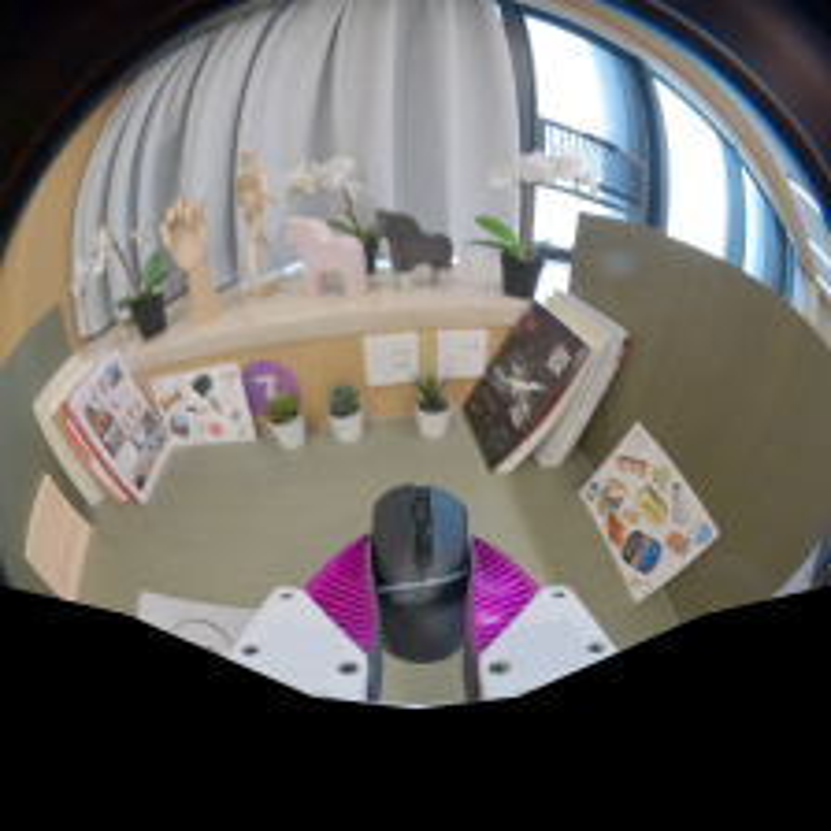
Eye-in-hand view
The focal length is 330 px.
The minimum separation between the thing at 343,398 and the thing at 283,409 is 5.3 centimetres.
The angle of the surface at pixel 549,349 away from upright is 25 deg.
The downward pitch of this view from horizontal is 38 deg.
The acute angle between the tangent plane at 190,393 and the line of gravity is 10 deg.
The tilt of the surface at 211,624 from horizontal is 0 deg.
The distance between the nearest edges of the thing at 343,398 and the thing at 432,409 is 8.9 centimetres.
